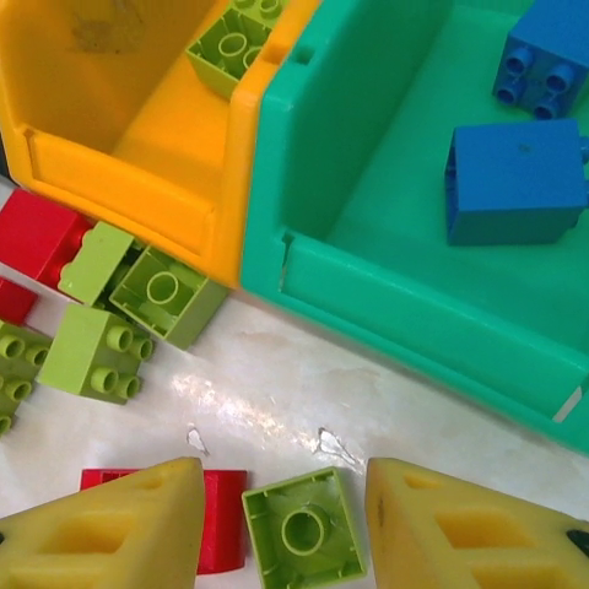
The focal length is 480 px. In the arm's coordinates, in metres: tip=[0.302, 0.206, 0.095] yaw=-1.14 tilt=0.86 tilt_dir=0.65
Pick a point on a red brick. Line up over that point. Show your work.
Red brick: pixel (215, 522)
Where the gripper would land: (331, 485)
Offset right in the picture ≈ -0.039 m
Offset up in the picture ≈ -0.012 m
Picture right, in the arm's axes = (cos(yaw), sin(yaw)) = (cos(-1.14), sin(-1.14)) = (0.418, -0.909)
Picture up, in the arm's axes = (-sin(yaw), cos(yaw)) = (0.909, 0.418)
Move = offset right × picture right + offset up × picture up = -0.039 × (0.418, -0.909) + (-0.012) × (0.909, 0.418) = (-0.027, 0.030) m
Goal = tip + move = (0.302, 0.206) + (-0.027, 0.030) = (0.275, 0.236) m
Length of the move = √((-0.027)² + 0.030²) = 0.040 m
Already lined up (within 0.02 m)? 0.040 ≥ 0.02, so no
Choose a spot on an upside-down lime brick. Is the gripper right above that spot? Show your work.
Upside-down lime brick: pixel (303, 528)
Where the gripper would land: (331, 485)
Offset right in the picture ≈ -0.010 m
Offset up in the picture ≈ -0.013 m
Picture right, in the arm's axes = (cos(yaw), sin(yaw)) = (cos(-1.14), sin(-1.14)) = (0.418, -0.909)
Picture up, in the arm's axes = (-sin(yaw), cos(yaw)) = (0.909, 0.418)
Move = offset right × picture right + offset up × picture up = -0.010 × (0.418, -0.909) + (-0.013) × (0.909, 0.418) = (-0.016, 0.004) m
Goal = tip + move = (0.302, 0.206) + (-0.016, 0.004) = (0.286, 0.210) m
Length of the move = √((-0.016)² + 0.004²) = 0.016 m
Lined up (within 0.02 m)? 0.016 < 0.02, so yes
